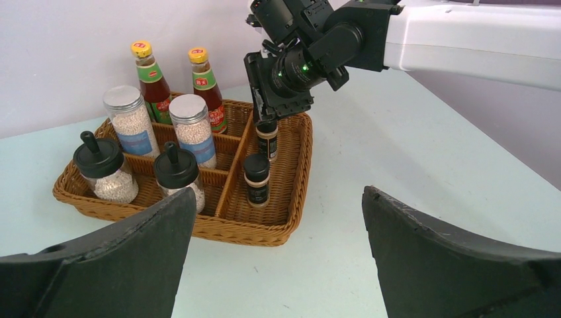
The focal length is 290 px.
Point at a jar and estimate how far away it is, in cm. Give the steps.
Pixel: (100, 160)
Opposite edges: (86, 179), (123, 156)
Apparent size = sqrt((123 - 86)**2 + (179 - 156)**2) = 44 px
Real size ~ 6.2 cm
Distance from the camera = focal length * real size / apparent size = 290 * 6.2 / 44 = 40.9 cm
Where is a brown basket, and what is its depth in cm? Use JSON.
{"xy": [230, 222], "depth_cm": 42.2}
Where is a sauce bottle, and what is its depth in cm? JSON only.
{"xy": [155, 87], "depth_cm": 52.9}
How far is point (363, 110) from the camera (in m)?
0.714
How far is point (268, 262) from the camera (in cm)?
44.8
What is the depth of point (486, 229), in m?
0.513
